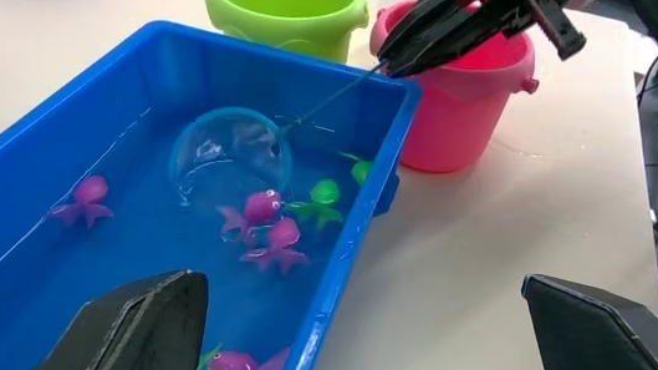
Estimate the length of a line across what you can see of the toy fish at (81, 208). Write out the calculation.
Actual size ≈ 2.3 cm
Endpoints: (73, 193), (91, 227)
Apparent size = √((91 - 73)² + (227 - 193)²) = 38 px
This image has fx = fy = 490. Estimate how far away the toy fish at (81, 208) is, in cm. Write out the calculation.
Distance = focal length × actual size / apparent size = 490 × 2.3 / 38 = 29.7 cm
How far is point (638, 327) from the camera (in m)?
0.069
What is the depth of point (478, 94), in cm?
31.3
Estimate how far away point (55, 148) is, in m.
0.271
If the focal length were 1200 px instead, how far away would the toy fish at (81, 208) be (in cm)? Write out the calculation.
Distance = focal length × actual size / apparent size = 1200 × 2.3 / 38 = 72.6 cm
